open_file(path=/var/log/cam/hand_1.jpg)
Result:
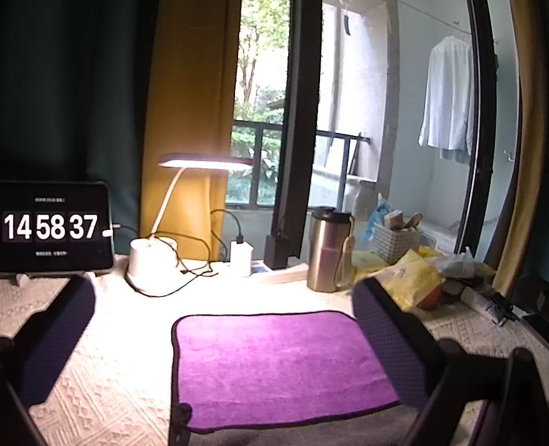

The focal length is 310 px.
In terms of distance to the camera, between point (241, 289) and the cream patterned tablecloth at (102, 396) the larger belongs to point (241, 289).
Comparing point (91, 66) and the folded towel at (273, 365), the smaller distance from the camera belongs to the folded towel at (273, 365).
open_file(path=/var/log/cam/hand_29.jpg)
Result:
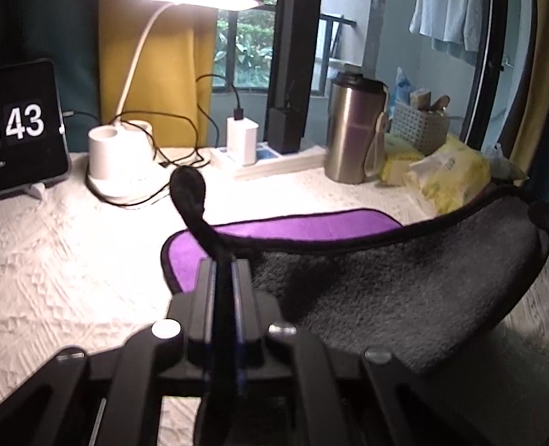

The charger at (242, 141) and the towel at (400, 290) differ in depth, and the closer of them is the towel.
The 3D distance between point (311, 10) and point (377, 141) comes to 314 mm.
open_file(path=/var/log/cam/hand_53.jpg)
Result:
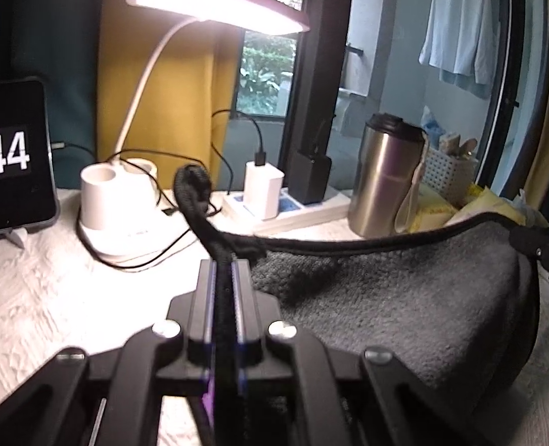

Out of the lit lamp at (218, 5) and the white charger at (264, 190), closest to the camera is the lit lamp.
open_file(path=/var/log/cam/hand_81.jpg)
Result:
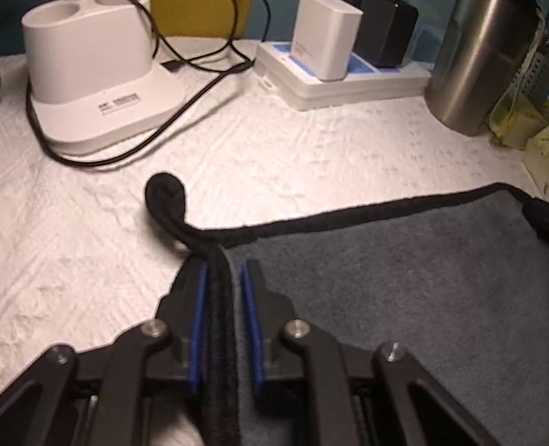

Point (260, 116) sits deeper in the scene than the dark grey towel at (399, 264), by 54 mm.
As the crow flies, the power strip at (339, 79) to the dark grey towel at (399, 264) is 150 mm.
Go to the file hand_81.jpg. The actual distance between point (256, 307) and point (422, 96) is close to 313 mm.
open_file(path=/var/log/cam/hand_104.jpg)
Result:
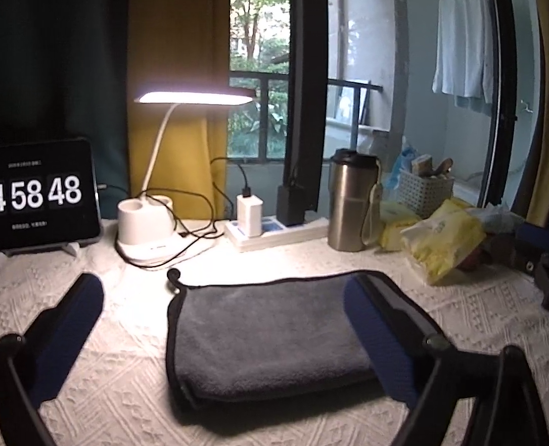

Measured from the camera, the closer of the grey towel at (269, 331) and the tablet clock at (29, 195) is the grey towel.
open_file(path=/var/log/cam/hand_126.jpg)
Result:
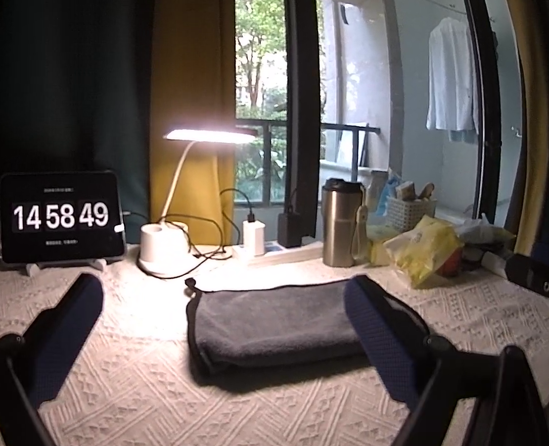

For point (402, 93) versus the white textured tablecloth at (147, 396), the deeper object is point (402, 93).
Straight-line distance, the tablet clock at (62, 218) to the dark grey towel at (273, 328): 430 mm.
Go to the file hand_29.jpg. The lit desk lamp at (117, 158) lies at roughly 357 mm from the camera.
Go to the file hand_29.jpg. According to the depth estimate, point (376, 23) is 1930 mm from the camera.
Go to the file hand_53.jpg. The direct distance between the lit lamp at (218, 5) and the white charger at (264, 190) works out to 221 mm.
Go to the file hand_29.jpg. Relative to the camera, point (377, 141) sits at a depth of 439 mm.
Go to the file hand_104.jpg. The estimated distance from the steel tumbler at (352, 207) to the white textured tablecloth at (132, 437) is 436 mm.
